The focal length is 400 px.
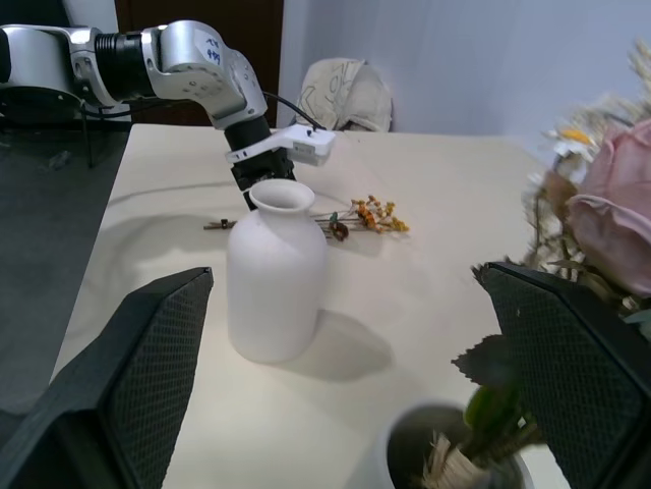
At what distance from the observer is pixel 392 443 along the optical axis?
0.538 feet

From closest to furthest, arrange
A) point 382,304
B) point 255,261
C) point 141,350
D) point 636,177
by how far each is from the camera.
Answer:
1. point 141,350
2. point 636,177
3. point 255,261
4. point 382,304

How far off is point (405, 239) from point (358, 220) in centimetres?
6.5

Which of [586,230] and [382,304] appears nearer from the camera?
[586,230]

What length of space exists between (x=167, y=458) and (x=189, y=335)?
0.076 ft

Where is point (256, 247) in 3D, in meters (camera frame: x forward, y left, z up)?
(0.279, 0.043, -0.002)

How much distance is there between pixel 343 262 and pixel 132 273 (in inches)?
8.62

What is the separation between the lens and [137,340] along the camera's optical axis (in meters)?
0.06

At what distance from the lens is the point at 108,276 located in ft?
1.27

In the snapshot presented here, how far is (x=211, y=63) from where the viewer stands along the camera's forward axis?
35.3cm

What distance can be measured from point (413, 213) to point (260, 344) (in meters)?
0.33

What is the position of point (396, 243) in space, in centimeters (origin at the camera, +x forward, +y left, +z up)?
(49.5, -9.5, 0.0)

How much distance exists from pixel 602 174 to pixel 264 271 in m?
0.21

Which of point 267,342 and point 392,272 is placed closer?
point 267,342

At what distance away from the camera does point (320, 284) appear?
303mm

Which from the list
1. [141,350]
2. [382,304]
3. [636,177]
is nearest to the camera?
[141,350]

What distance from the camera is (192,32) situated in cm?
34.8

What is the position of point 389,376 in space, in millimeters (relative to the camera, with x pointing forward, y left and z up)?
(335, -58, -111)

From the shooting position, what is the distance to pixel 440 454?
6.51 inches

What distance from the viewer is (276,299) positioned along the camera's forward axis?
290 millimetres

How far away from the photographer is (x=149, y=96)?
0.37m

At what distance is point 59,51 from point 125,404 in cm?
37.8
